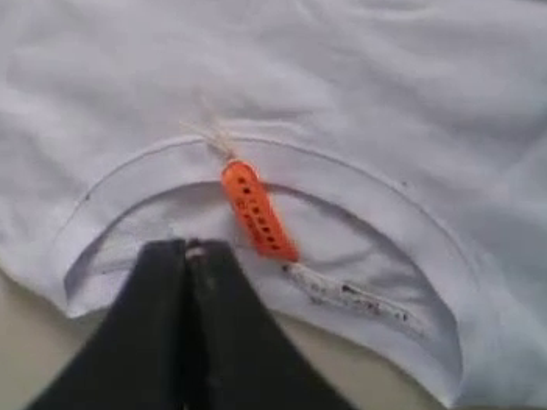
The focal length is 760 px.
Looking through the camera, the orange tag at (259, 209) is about 12.4 in away.
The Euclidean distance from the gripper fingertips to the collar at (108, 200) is 9.4 in.
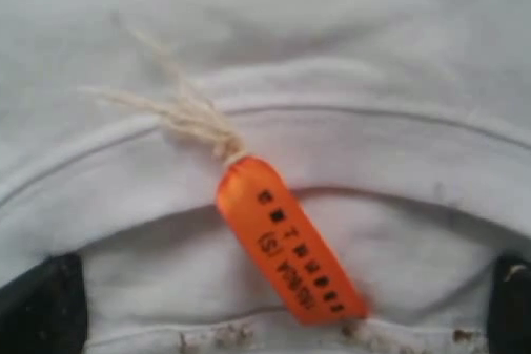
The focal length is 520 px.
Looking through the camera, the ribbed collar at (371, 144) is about 4.2 in away.
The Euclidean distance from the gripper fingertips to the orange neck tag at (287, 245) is 1.0 in.
